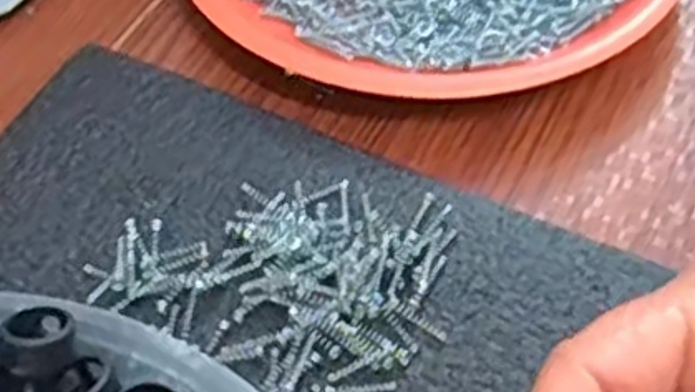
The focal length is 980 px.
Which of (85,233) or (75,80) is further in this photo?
(75,80)

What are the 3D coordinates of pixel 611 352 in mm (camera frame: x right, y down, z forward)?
(51, 30, 191)

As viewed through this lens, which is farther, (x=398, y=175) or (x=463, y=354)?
(x=398, y=175)

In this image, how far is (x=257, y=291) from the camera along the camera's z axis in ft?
0.93

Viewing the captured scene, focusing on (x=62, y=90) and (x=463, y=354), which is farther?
(x=62, y=90)

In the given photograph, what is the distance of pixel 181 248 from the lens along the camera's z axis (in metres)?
0.29

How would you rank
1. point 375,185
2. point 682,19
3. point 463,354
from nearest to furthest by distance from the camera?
point 463,354, point 375,185, point 682,19

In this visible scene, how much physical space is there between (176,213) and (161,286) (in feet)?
0.09

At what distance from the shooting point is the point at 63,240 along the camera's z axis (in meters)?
0.30

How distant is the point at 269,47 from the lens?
320 millimetres

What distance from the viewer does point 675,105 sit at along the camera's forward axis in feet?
1.11

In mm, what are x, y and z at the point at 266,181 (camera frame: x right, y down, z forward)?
(-25, -5, 310)

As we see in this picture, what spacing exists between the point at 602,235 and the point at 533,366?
5.6cm

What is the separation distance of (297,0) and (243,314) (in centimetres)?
12.3

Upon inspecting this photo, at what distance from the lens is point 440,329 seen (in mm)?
279

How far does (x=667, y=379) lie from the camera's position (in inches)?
7.51

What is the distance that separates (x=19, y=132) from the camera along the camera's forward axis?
324mm

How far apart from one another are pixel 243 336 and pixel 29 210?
8.2cm

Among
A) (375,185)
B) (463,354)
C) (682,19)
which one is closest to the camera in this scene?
(463,354)

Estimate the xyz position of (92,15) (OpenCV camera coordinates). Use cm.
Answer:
(-9.6, -6.8, 36.7)

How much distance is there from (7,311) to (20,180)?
7.3 centimetres

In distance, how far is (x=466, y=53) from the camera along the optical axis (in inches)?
12.82

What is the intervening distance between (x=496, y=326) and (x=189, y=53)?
0.15m
